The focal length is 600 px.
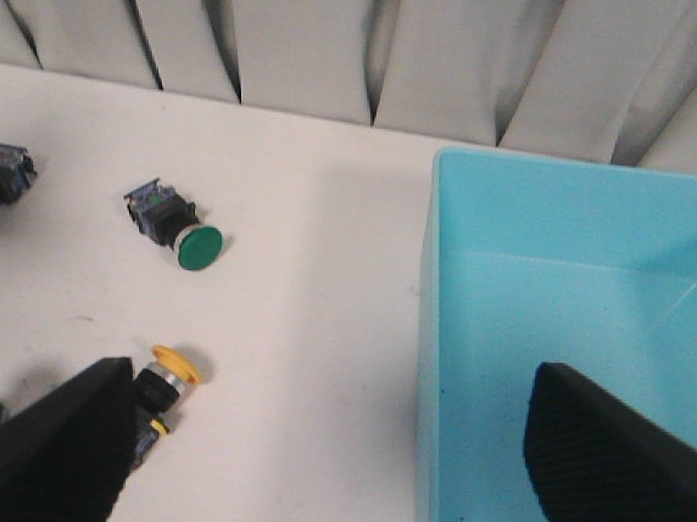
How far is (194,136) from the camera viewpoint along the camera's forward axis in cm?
53.6

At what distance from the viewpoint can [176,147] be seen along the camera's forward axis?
20.72 inches

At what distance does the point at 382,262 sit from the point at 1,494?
40.8 centimetres

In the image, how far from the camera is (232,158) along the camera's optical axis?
524 millimetres

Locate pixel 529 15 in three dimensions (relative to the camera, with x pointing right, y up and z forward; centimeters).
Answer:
(13.5, 18.5, 45.6)

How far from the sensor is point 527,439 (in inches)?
4.65

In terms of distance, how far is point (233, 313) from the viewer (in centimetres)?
43.3

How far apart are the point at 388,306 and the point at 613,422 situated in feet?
1.17

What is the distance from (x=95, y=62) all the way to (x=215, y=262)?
246 millimetres

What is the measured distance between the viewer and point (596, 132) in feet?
1.70

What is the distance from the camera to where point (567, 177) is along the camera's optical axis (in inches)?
15.86

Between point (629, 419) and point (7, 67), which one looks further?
point (7, 67)

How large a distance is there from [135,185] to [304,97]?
0.17m

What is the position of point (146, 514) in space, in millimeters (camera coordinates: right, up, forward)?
(-117, -147, 349)

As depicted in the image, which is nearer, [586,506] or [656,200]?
[586,506]

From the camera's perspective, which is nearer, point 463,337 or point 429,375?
point 429,375

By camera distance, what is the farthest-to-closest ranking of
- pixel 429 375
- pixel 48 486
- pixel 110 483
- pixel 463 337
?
pixel 463 337
pixel 429 375
pixel 110 483
pixel 48 486

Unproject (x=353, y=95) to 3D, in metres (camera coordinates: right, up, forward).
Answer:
(0.005, 0.145, 0.527)

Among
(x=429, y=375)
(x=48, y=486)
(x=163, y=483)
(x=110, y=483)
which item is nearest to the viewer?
(x=48, y=486)

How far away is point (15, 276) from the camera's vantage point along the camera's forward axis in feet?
1.43

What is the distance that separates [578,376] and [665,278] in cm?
42.1

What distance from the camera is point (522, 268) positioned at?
0.47m

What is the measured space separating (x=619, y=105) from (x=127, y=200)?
393 mm
